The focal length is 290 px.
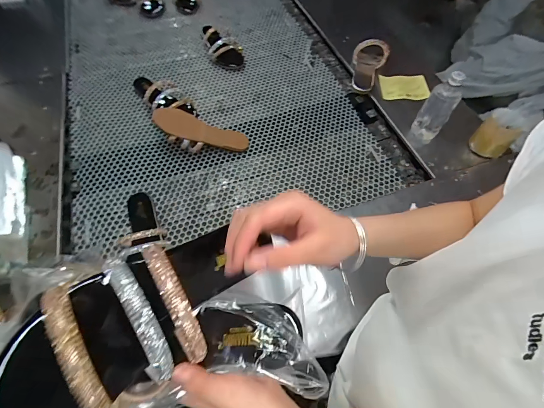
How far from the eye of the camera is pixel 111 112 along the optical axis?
0.864m

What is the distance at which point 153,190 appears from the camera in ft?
2.429

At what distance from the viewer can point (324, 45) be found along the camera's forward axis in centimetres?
100.1

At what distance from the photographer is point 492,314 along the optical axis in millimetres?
214

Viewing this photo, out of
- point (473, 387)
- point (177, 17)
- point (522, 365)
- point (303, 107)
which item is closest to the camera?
point (522, 365)

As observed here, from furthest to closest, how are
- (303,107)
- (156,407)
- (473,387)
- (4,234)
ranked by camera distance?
(303,107)
(4,234)
(156,407)
(473,387)

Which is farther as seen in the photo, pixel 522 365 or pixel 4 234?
pixel 4 234

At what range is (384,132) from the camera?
0.833m

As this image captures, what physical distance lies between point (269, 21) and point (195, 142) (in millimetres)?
633

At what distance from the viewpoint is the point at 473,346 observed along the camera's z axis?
21.6 cm

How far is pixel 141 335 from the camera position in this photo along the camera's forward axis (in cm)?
19.3

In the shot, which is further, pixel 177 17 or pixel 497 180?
pixel 177 17

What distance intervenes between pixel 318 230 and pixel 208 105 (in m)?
0.752

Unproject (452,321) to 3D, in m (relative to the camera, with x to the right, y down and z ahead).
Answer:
(0.152, 0.098, 0.248)

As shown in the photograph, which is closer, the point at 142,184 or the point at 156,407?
the point at 156,407

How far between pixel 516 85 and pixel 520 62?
0.116 metres

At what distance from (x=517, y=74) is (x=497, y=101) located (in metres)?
0.149

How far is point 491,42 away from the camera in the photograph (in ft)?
5.312

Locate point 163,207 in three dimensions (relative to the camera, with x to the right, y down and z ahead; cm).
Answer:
(-26.3, 0.8, 71.4)

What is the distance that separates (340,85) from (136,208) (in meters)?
0.687

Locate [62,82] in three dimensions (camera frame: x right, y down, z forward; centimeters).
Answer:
(-64.3, -37.3, 90.7)

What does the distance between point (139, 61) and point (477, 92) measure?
1.747 m

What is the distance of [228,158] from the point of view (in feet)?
2.601
